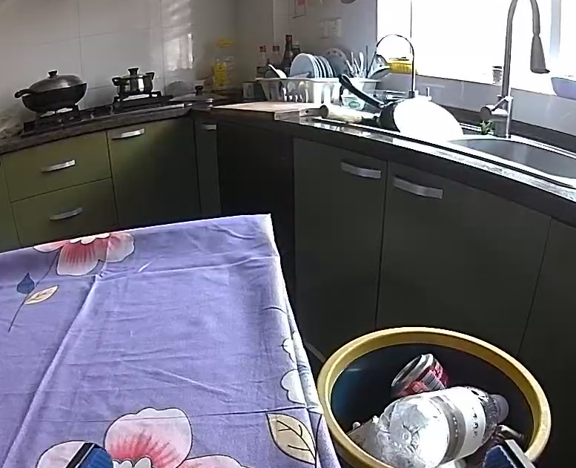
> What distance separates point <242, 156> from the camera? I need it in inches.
Depth: 64.4 in.
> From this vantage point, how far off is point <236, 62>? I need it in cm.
I'd say 250.8 cm.
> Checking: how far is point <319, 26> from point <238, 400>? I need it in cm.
My estimate is 197.3 cm.
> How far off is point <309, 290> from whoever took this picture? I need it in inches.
Roughly 55.5 in.
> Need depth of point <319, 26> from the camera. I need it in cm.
About 196.7 cm from the camera.
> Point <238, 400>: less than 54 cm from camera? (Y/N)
Y
